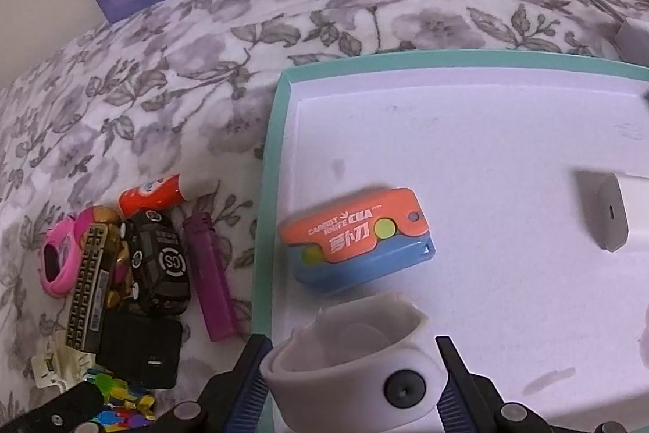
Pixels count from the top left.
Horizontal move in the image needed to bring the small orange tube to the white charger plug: right.
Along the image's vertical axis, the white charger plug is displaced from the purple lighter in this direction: up.
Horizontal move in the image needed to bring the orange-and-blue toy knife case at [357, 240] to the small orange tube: left.
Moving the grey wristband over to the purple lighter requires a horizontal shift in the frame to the left.
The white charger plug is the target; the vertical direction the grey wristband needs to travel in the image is up.
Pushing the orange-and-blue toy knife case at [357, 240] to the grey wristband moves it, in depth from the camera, closer
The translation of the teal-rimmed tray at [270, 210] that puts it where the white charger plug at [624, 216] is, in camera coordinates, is 0.187 m to the right, 0.003 m down and 0.042 m back.
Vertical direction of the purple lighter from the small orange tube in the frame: down
